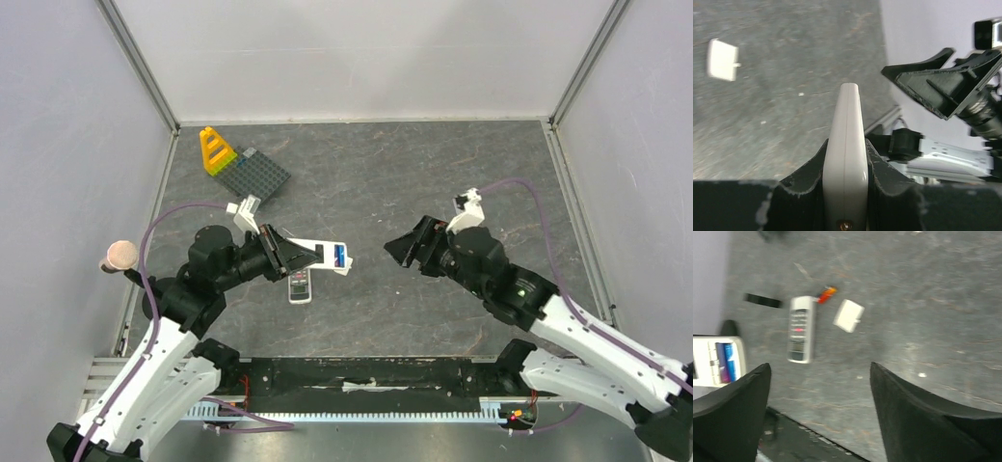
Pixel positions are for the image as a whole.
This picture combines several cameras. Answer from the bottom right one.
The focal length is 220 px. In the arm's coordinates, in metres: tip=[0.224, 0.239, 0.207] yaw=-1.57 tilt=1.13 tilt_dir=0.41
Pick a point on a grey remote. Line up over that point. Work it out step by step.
Grey remote: at (802, 328)
Going straight down, the gripper lands at: (914, 364)
Gap right in the image ≈ -0.202 m
Gap up in the image ≈ 0.070 m
Image right, in the arm's axes = (cos(yaw), sin(yaw)) = (cos(-1.57), sin(-1.57)) = (0.001, -1.000)
Image up, in the arm's axes = (-sin(yaw), cos(yaw)) = (1.000, 0.001)
Move = gap right × image right + gap up × image up = -0.202 × (0.001, -1.000) + 0.070 × (1.000, 0.001) = (0.070, 0.202) m
New position = tip + move = (0.224, 0.239) + (0.070, 0.202) = (0.294, 0.441) m
Distance to move = √(0.070² + 0.202²) = 0.214 m
Lined up already (within 0.02 m)? 0.214 ≥ 0.02, so no
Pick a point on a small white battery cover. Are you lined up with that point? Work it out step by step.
Small white battery cover: at (849, 315)
Going straight down, the gripper lands at: (914, 364)
Gap right in the image ≈ -0.104 m
Gap up in the image ≈ 0.085 m
Image right, in the arm's axes = (cos(yaw), sin(yaw)) = (cos(-1.57), sin(-1.57)) = (0.001, -1.000)
Image up, in the arm's axes = (-sin(yaw), cos(yaw)) = (1.000, 0.001)
Move = gap right × image right + gap up × image up = -0.104 × (0.001, -1.000) + 0.085 × (1.000, 0.001) = (0.085, 0.104) m
New position = tip + move = (0.224, 0.239) + (0.085, 0.104) = (0.309, 0.343) m
Distance to move = √(0.085² + 0.104²) = 0.134 m
Lined up (within 0.02 m)? 0.134 ≥ 0.02, so no
